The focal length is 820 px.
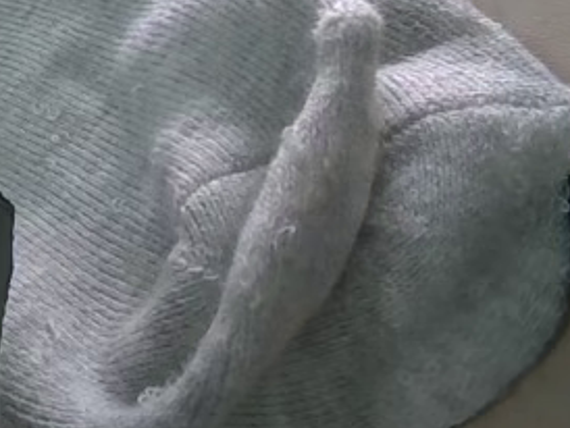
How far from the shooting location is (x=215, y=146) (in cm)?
10.4

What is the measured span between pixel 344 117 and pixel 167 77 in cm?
3.1

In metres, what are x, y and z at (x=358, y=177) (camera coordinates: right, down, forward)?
(0.009, -0.004, 0.097)

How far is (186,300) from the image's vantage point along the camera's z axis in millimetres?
95

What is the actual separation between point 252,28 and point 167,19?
15 millimetres

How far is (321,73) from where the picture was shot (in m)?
0.101

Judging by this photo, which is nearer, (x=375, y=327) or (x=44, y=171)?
(x=375, y=327)

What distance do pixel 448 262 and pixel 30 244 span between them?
0.200 ft

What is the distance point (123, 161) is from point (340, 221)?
0.117 ft

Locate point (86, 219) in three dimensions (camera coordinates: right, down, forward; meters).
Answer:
(-0.029, 0.001, 0.116)

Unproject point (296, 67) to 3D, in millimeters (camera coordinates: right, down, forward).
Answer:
(1, -19, 106)

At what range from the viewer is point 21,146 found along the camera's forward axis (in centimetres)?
12.9

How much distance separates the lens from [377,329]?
0.317 ft

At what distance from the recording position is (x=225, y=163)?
10.1 centimetres

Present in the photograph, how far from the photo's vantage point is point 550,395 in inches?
3.87

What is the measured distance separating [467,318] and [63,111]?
6.8 cm

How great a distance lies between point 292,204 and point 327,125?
1.1 centimetres

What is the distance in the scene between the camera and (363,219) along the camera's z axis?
0.099 meters

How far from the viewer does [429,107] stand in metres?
0.104
